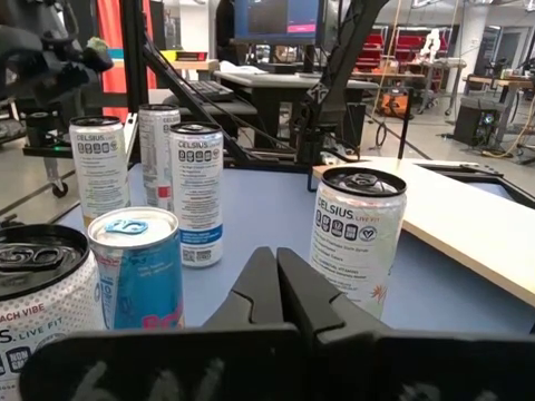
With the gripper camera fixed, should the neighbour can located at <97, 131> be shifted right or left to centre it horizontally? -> right
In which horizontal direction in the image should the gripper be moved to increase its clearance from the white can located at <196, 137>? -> right
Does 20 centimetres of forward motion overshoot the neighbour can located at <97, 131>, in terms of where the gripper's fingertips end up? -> No
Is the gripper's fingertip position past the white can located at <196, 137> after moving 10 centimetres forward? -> No
